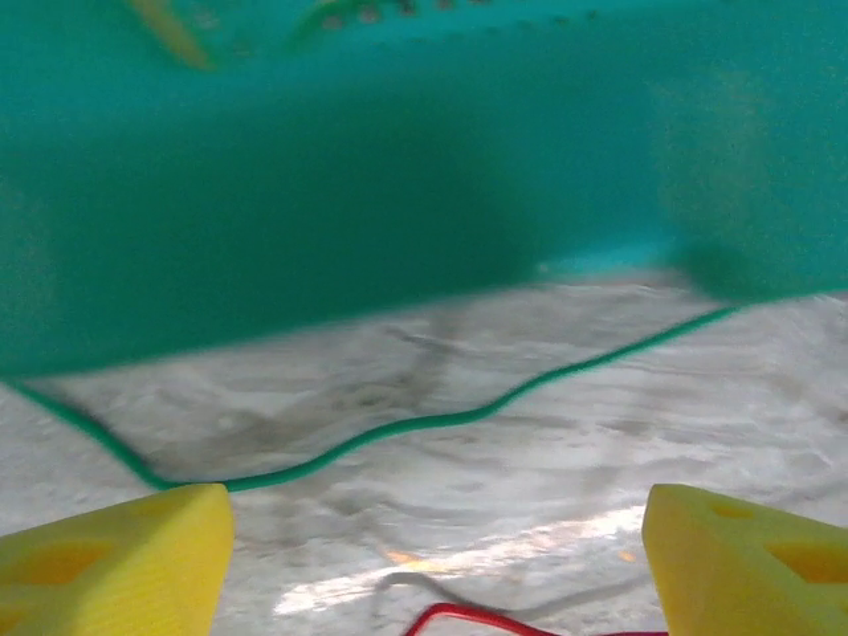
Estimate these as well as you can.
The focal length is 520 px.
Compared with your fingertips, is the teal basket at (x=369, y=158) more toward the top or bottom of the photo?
top

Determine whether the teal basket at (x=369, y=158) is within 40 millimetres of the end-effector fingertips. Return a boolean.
false

